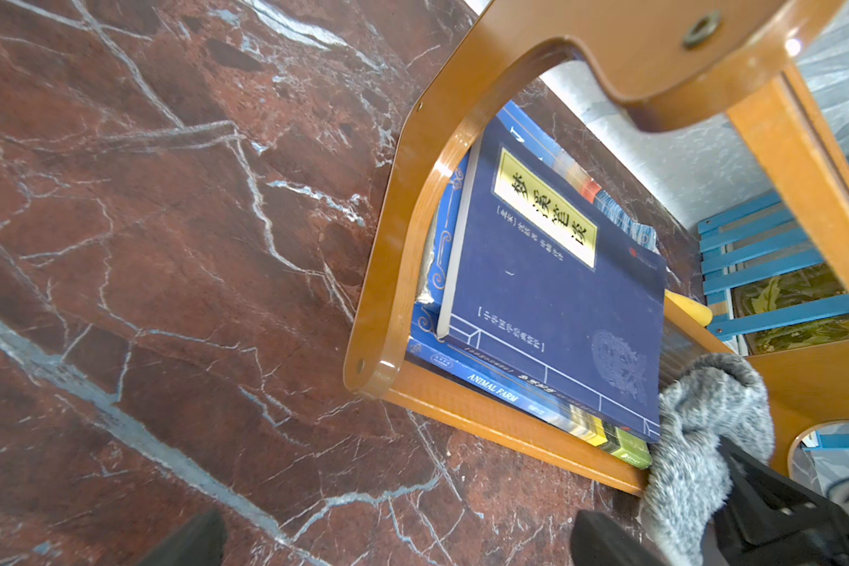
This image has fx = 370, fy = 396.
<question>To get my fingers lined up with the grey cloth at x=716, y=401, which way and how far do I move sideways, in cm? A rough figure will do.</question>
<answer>Right 24 cm.</answer>
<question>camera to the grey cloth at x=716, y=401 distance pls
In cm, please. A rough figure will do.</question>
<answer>28 cm.</answer>
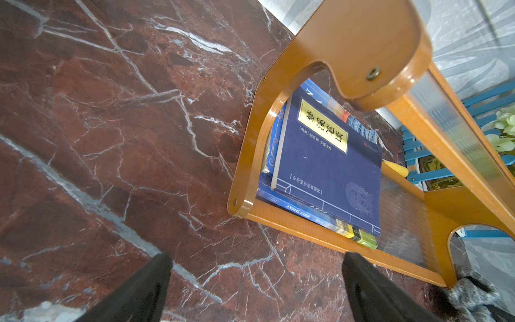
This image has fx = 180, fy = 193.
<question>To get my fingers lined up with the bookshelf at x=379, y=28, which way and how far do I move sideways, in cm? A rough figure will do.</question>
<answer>Right 7 cm.</answer>
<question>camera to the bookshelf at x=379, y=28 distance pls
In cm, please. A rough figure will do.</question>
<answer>10 cm.</answer>
